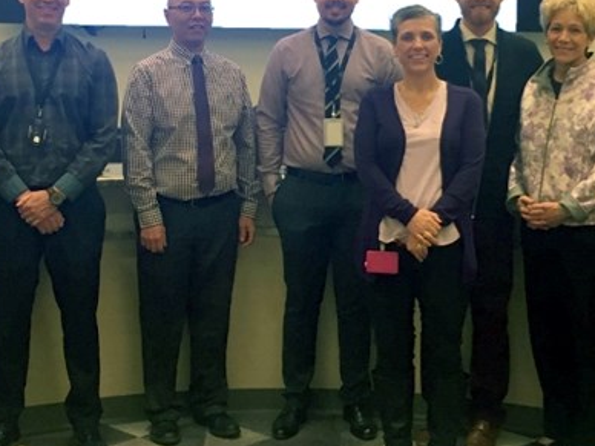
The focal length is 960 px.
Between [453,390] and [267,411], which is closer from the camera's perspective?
[453,390]

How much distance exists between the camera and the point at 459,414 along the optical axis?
9.98ft

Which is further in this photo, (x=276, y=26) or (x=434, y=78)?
(x=276, y=26)

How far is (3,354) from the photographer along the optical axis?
344 centimetres

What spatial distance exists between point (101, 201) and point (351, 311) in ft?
3.24

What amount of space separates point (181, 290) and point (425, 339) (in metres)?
1.01

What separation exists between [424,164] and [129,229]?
134 cm

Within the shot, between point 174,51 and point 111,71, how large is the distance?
0.78 ft

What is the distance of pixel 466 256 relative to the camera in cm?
293

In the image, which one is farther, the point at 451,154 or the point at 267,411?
the point at 267,411

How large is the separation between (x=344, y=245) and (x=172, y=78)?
867 millimetres

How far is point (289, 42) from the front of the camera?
3583 mm

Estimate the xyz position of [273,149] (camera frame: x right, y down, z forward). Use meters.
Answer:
(-0.09, -0.27, 3.59)

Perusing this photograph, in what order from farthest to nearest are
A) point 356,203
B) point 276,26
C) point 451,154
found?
point 276,26, point 356,203, point 451,154

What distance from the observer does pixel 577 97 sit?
3.03 m

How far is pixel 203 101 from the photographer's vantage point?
138 inches

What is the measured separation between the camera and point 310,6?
484cm

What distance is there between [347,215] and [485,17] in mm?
854

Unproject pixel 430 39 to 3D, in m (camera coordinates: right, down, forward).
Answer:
(0.41, -0.56, 2.91)

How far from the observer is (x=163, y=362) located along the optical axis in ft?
11.9

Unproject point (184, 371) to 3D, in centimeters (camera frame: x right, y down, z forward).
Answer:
(-44, 59, 387)

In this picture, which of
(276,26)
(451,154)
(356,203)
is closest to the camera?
(451,154)

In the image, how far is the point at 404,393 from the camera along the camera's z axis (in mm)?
3058
